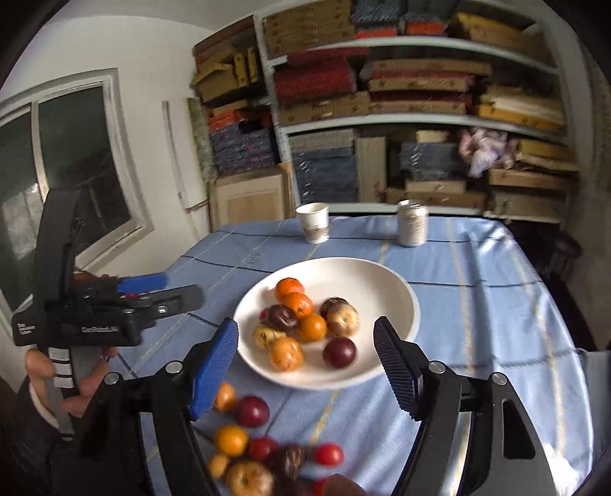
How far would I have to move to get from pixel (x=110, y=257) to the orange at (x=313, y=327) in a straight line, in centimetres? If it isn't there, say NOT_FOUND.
131.9 centimeters
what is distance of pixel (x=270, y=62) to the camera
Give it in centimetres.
101.4 centimeters
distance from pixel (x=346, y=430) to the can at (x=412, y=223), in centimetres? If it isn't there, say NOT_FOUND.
39.4 centimeters
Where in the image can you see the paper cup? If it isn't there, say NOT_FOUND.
(x=314, y=222)
